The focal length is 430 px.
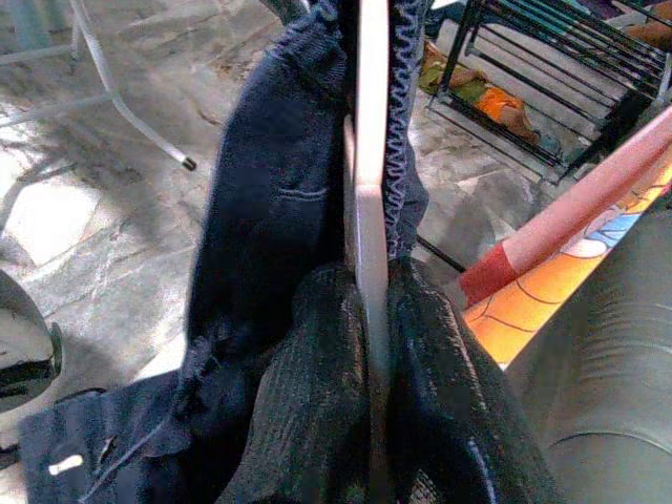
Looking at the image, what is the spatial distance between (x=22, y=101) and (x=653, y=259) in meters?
1.30

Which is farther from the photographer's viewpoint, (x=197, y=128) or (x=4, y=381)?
(x=197, y=128)

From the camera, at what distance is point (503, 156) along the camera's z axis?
1.34m

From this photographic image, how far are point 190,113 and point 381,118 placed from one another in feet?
3.71

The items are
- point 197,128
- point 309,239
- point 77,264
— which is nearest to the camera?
point 309,239

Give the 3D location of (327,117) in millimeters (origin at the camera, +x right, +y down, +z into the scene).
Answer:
(-2, -30, 98)

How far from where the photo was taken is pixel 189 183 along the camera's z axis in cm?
96.5

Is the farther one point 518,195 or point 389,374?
point 518,195

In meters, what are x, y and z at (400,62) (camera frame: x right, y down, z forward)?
(0.013, -0.038, 0.088)

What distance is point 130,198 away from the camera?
904 millimetres

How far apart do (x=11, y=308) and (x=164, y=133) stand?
775mm

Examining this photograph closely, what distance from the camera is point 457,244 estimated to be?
1.06 meters

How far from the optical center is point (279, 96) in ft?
0.30

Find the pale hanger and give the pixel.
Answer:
[370, 211]

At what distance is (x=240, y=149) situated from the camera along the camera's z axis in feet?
0.32

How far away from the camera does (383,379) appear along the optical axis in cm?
7.2

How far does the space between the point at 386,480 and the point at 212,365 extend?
0.07 m

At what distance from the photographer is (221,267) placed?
11.1cm
